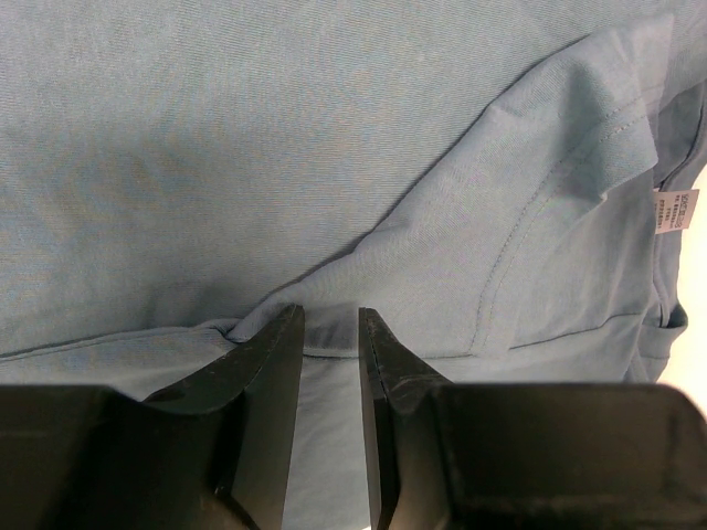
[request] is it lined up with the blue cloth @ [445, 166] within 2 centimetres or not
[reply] No
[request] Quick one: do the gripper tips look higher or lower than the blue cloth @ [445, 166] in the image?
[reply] Lower
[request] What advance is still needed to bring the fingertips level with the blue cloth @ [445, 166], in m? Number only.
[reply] 0.052
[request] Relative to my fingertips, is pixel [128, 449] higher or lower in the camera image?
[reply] Lower
